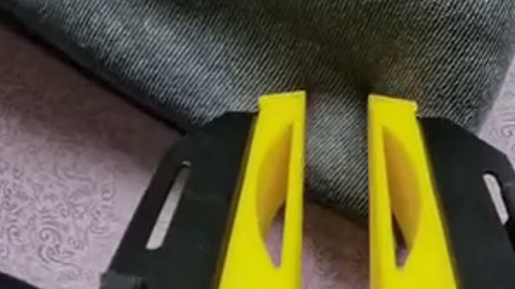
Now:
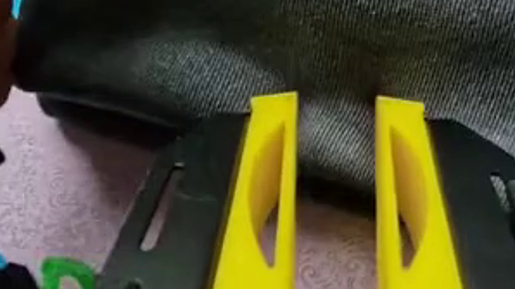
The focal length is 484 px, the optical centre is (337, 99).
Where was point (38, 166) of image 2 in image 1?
out of view
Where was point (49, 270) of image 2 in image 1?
out of view
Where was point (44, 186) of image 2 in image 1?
out of view
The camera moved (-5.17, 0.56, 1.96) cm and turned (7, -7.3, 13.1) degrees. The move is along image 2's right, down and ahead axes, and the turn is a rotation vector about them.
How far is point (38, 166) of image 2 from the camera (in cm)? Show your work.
Match in image 1: out of view, so can't triangulate
Estimated depth ≈ 24.0 cm
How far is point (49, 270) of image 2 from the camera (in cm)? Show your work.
Match in image 1: out of view, so can't triangulate
Estimated depth ≈ 21.8 cm
